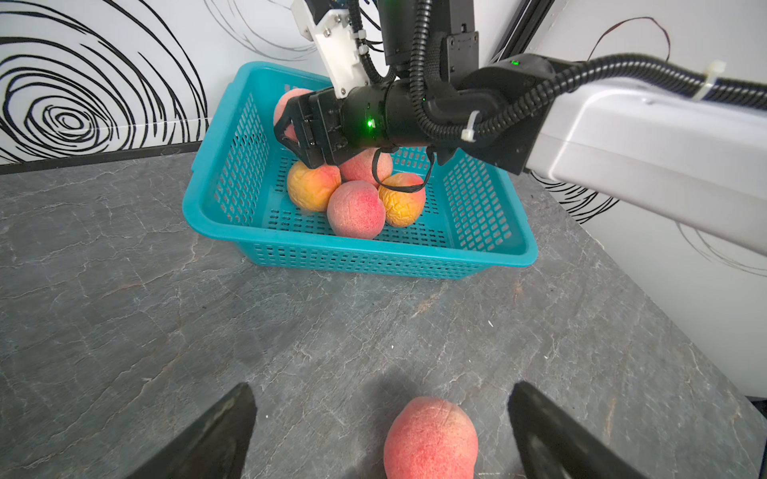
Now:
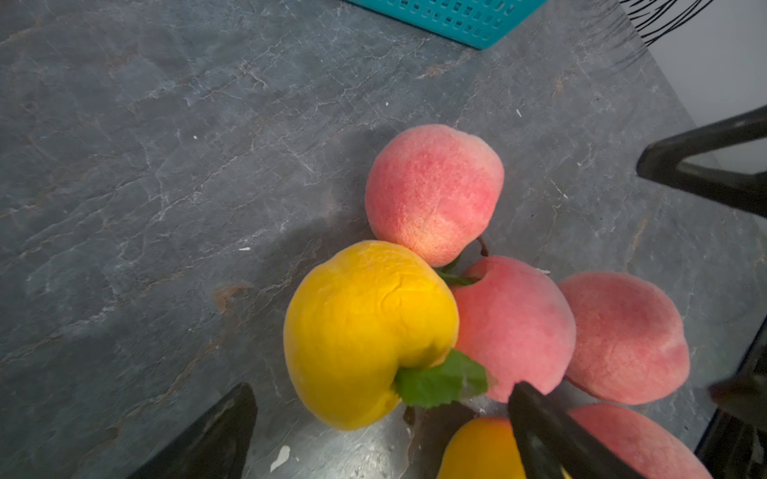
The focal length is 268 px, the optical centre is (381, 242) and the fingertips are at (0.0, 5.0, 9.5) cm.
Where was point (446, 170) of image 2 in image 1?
[436, 463]
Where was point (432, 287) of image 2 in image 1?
out of view
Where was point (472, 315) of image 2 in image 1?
out of view
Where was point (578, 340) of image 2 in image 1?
out of view
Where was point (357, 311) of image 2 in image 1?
out of view
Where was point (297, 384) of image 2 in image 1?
out of view
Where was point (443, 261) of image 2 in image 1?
out of view
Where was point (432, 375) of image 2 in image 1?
out of view
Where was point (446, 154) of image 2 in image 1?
[435, 449]
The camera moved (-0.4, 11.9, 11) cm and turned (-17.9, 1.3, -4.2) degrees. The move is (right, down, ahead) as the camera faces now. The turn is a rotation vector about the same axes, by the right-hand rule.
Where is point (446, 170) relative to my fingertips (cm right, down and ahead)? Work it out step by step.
Same point in image 1: (436, 463)
Lens distortion: small, but non-square pixels can throw off triangulation
Depth by eye ≈ 12.7 cm
Right of the camera ≈ 3.1 cm
Down from the camera ≈ -3.2 cm
From the fingertips = (right, down, depth) − fingertips = (3.1, -3.2, 12.7) − (0.0, 5.0, 9.5) = (3.1, -8.2, 3.2) cm
Between the fingers? no
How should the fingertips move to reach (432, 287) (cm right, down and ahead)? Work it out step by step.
Same point in image 1: out of view, so can't triangulate
Depth by eye ≈ 11.1 cm
Right of the camera = (x − centre x) × depth ÷ focal length = (432 − 381) × 11.1 ÷ 268 = 2.1 cm
Down from the camera = (y − centre y) × depth ÷ focal length = (287 − 242) × 11.1 ÷ 268 = 1.9 cm
From the fingertips = (right, down, depth) − fingertips = (2.1, 1.9, 11.1) − (0.0, 5.0, 9.5) = (2.1, -3.1, 1.6) cm
Between the fingers? no
